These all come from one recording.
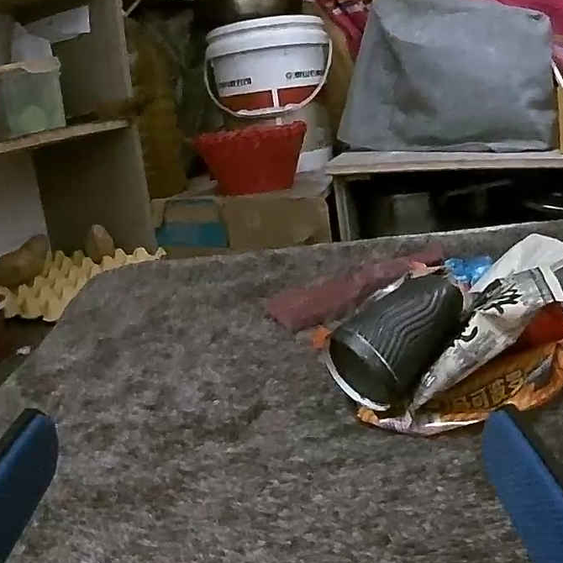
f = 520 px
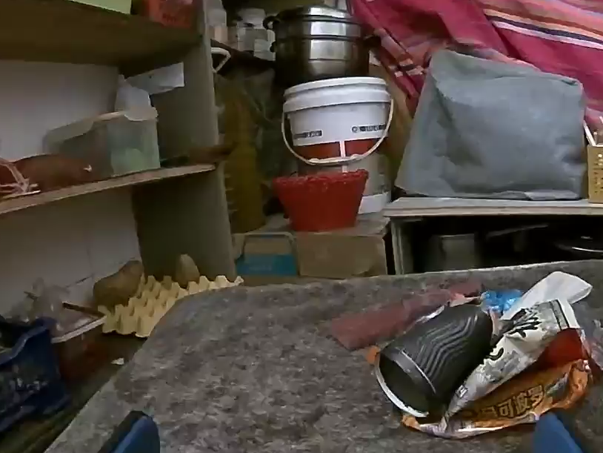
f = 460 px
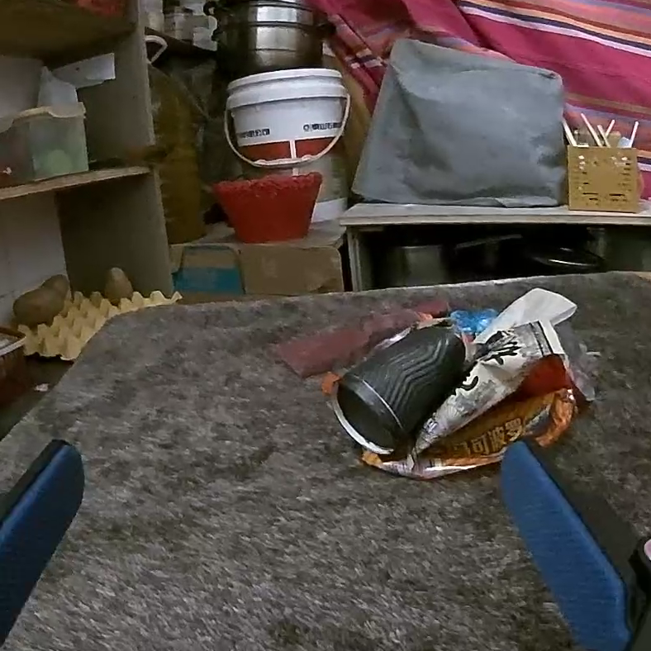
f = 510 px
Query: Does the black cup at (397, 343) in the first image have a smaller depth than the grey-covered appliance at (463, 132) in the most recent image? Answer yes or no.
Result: Yes.
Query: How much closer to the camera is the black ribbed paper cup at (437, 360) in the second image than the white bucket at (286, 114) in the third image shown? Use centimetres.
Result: 83.7 centimeters.
